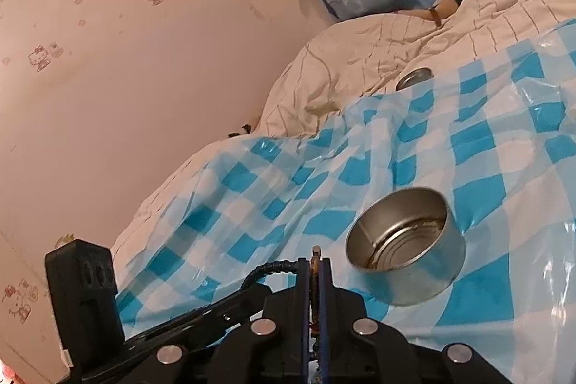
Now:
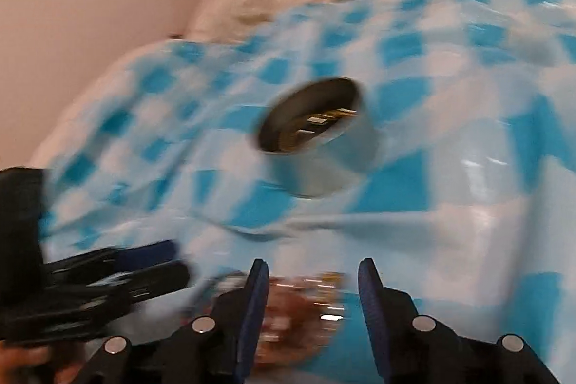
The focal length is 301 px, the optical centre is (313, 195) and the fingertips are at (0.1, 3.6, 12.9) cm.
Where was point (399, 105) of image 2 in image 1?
[477, 208]
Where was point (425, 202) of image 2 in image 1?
[509, 311]
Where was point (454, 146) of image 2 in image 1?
[532, 252]
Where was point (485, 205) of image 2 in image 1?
[560, 307]
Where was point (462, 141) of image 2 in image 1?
[539, 246]
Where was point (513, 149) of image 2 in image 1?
out of view
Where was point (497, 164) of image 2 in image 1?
[570, 266]
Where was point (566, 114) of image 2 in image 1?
out of view
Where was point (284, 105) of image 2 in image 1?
[375, 219]
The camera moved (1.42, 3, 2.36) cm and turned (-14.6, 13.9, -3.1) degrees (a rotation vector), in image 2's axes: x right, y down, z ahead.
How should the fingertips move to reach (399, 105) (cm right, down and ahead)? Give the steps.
Same point in image 1: (477, 208)
Lens distortion: too large to triangulate
Depth ≈ 24.9 cm
Right of the camera ≈ 7.5 cm
Down from the camera ≈ -7.9 cm
From the fingertips = (right, down, depth) - fingertips = (7.5, -7.9, 24.9) - (0.1, 3.6, 12.9) = (7.4, -11.5, 12.0) cm
Between the fingers? no
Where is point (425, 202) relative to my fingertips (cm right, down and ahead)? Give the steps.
Same point in image 1: (509, 311)
Lens distortion: too large to triangulate
Depth ≈ 16.1 cm
Right of the camera ≈ 6.3 cm
Down from the camera ≈ 0.4 cm
From the fingertips = (right, down, depth) - fingertips = (6.3, 0.4, 16.1) - (0.1, 3.6, 12.9) = (6.2, -3.2, 3.2) cm
Between the fingers? no
